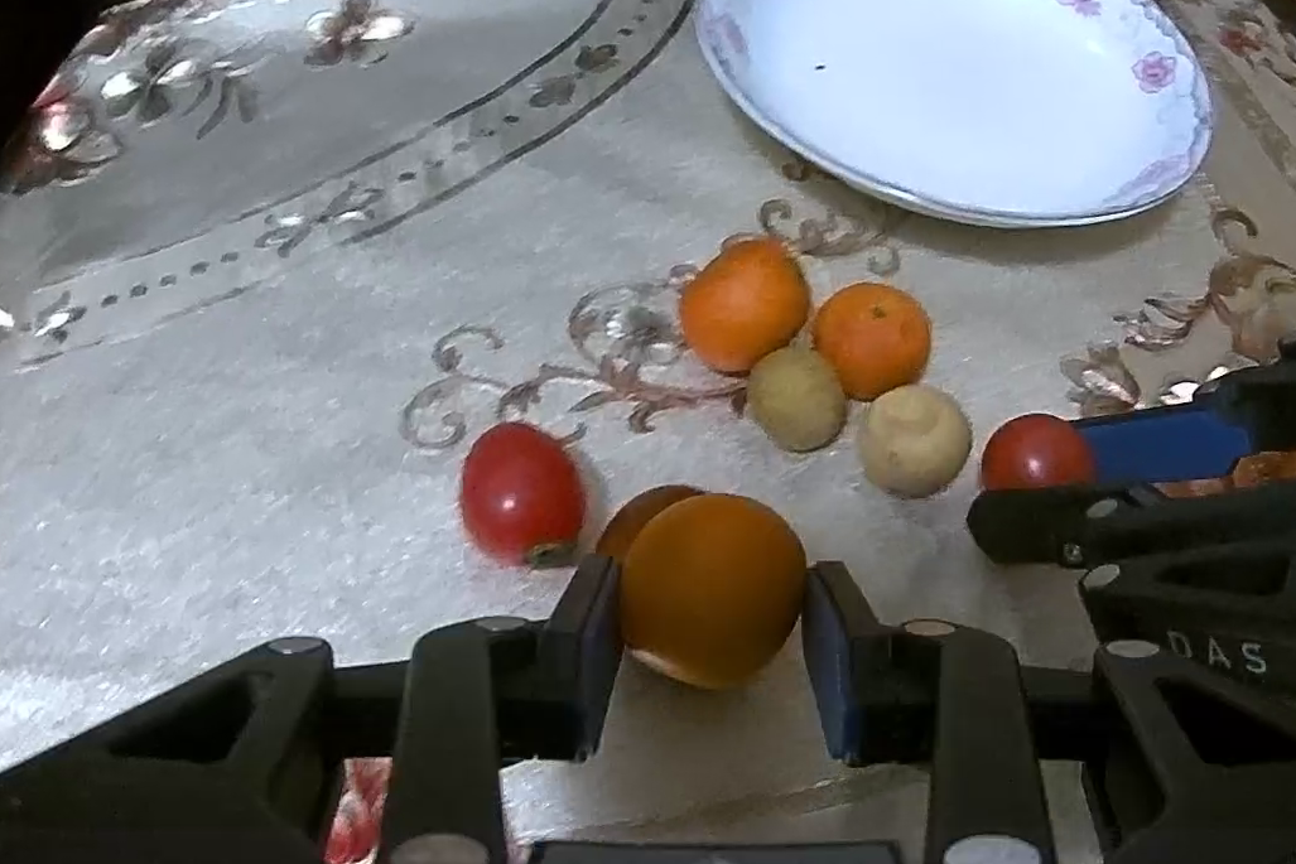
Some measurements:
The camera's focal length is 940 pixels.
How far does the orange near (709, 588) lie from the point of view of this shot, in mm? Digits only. 137
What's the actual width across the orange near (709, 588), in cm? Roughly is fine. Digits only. 3
